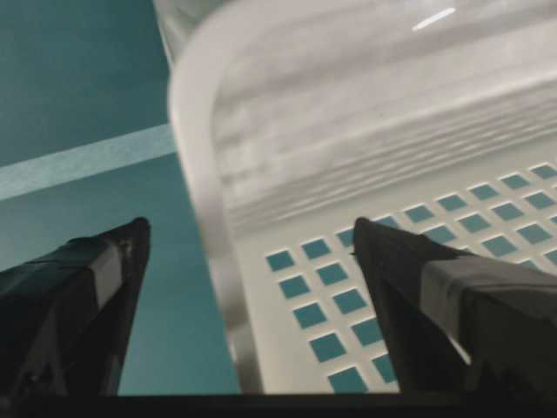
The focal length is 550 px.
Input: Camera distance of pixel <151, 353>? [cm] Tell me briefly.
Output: In camera coordinates, pixel <151, 353> has a depth of 25.8 centimeters.
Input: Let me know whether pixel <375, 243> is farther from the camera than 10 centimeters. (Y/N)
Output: Y
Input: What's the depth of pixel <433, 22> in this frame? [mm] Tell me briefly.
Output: The distance between the lens and pixel <433, 22> is 218 millimeters.
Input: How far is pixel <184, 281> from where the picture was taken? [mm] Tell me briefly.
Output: The distance from the camera to pixel <184, 281> is 243 millimeters.
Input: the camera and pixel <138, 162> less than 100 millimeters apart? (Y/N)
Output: N
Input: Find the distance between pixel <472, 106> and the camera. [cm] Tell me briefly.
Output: From the lens, pixel <472, 106> is about 24.6 centimeters away.
